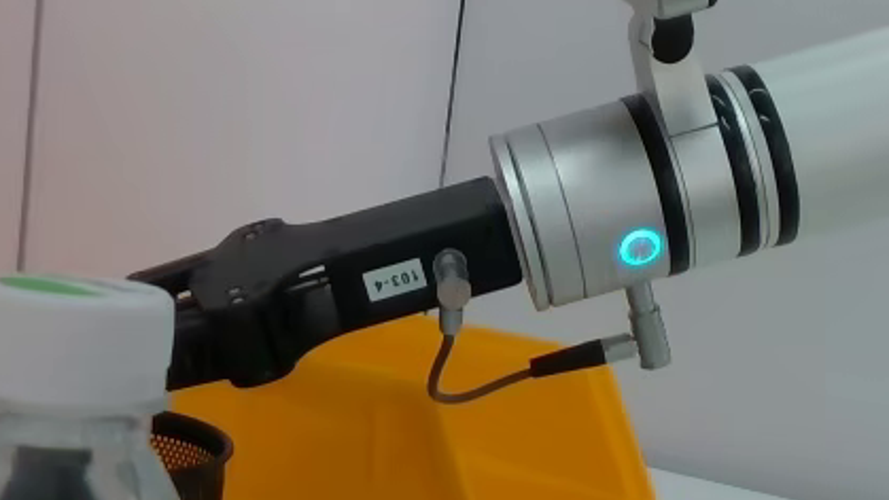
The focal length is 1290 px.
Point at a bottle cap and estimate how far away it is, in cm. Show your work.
Position in the image: (51, 342)
Edge pixels: (63, 407), (73, 278)
Span in pixels = sqrt((73 - 63)^2 + (407 - 278)^2) = 129 px
True span: about 2.1 cm
Depth = focal length * true span / span in pixels = 1290 * 2.1 / 129 = 21.0 cm
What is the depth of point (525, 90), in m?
0.936
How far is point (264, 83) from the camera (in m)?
0.750
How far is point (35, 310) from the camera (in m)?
0.200
